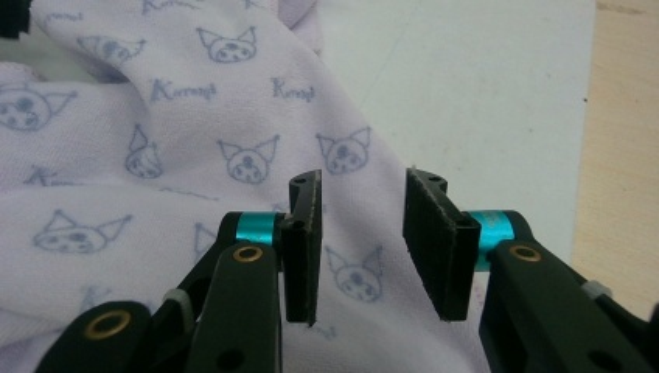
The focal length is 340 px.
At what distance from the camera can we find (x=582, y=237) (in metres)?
0.181

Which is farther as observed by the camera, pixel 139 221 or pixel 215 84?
pixel 215 84

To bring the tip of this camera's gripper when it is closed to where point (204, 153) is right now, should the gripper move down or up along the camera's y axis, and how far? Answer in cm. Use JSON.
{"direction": "up", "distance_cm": 2.1}

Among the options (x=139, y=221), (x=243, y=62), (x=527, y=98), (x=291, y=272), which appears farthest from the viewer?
(x=527, y=98)

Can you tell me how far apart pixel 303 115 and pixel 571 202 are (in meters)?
0.141

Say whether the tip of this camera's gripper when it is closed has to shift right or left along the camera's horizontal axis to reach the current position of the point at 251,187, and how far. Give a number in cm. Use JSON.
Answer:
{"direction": "left", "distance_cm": 4.3}

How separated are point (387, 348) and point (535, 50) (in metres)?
0.231

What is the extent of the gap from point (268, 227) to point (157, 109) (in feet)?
0.314

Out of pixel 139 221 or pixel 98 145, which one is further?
pixel 98 145

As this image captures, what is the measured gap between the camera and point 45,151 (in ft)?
0.428

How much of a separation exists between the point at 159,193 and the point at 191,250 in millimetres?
31

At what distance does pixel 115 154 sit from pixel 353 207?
0.105 metres

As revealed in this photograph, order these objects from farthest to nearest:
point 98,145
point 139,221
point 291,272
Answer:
point 98,145 > point 139,221 > point 291,272

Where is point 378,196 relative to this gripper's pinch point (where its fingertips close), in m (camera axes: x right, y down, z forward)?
(0.011, -0.002, 0.024)

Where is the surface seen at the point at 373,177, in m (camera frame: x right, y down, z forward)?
(0.019, -0.003, 0.141)

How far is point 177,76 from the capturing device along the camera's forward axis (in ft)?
0.499

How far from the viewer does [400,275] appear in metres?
0.116

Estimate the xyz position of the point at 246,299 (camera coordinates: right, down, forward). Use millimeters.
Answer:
(-14, 19, 56)

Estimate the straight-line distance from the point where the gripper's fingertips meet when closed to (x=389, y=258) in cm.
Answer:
2.5

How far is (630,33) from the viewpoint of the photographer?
278mm

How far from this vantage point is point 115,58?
150 millimetres

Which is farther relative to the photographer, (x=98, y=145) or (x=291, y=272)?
(x=98, y=145)

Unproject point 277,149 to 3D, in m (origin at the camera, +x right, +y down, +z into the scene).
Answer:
(-0.023, -0.016, 0.154)

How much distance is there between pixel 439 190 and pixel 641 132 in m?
0.226

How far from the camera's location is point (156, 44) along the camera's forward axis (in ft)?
0.524

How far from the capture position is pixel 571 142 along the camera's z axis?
190 millimetres

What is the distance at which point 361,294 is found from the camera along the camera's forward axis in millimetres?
114
